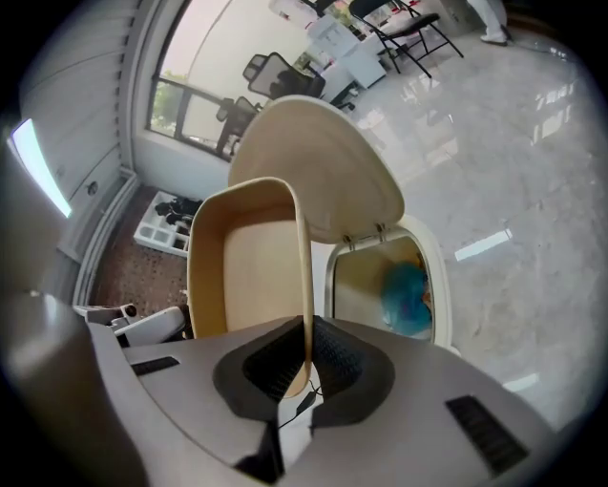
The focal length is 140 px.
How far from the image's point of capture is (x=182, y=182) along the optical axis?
2.323 metres

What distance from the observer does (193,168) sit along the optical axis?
7.038 ft

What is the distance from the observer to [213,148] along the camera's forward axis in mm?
2090

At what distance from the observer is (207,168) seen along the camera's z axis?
223.1cm

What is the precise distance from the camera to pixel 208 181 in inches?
97.02

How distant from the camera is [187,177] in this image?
2.254 meters

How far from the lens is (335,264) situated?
30.8 cm

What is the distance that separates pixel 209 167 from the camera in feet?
7.314

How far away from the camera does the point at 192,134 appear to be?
1772mm
